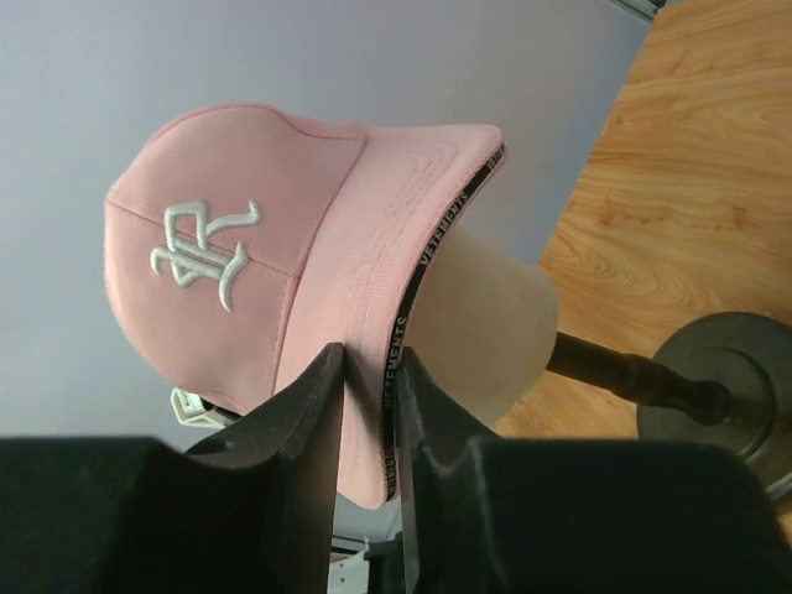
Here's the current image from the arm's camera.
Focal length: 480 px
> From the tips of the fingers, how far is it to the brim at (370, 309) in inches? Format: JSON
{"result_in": 0.8}
